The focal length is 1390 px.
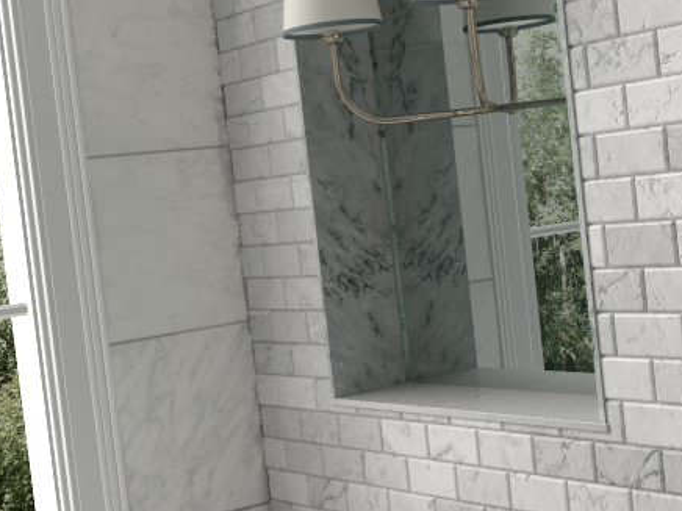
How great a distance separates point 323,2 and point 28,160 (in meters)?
0.65

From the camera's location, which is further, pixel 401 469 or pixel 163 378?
pixel 163 378

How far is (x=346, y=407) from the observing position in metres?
2.65

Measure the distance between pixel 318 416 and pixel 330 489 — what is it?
0.15 m

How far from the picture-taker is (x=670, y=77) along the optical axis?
1943 mm

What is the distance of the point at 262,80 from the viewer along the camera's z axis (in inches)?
108

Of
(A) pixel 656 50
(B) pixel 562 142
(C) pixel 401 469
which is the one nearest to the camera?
(A) pixel 656 50

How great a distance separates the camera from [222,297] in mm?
2855

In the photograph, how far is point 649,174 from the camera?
6.55ft

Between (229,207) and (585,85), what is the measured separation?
1012 mm

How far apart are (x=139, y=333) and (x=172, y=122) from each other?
17.0 inches

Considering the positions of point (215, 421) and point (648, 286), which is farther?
point (215, 421)

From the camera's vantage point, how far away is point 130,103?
8.99 feet

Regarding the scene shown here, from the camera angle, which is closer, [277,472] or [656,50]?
[656,50]

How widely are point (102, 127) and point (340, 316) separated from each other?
1.95 ft

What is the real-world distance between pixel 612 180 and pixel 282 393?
101 cm

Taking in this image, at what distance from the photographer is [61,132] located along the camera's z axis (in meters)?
2.65

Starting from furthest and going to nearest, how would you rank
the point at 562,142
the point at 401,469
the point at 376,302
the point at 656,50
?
the point at 376,302, the point at 401,469, the point at 562,142, the point at 656,50

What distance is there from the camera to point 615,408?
6.87 ft

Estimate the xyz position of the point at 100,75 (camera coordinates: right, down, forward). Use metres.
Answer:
(-0.47, -0.35, 2.70)

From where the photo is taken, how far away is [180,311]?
279 cm

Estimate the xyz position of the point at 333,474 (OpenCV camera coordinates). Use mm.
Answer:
(-14, 429, 2708)

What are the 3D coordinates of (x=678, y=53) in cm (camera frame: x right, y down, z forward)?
(47, -28, 193)
